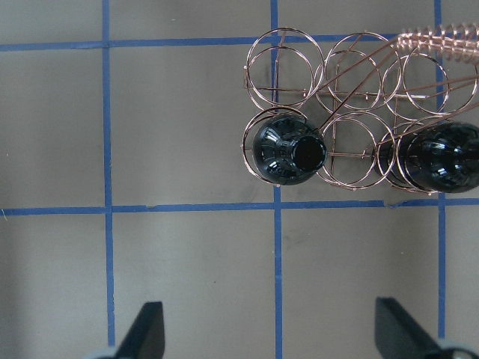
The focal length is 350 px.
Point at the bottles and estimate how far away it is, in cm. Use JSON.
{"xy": [288, 149], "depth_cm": 25.1}
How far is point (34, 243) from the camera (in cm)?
50.2
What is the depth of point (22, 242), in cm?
50.2
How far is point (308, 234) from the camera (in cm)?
49.9
